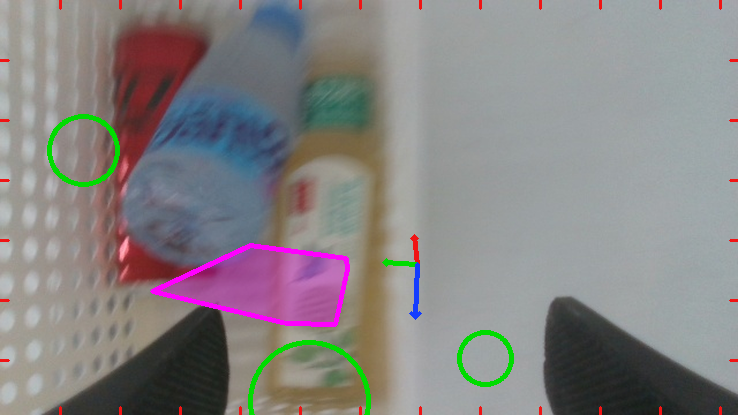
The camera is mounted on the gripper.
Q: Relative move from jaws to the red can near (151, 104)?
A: 12.4 centimetres left, 2.2 centimetres up, 19.1 centimetres forward
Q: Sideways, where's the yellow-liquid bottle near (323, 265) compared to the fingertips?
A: 2.8 centimetres left
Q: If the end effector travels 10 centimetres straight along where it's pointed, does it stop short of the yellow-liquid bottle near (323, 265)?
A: yes
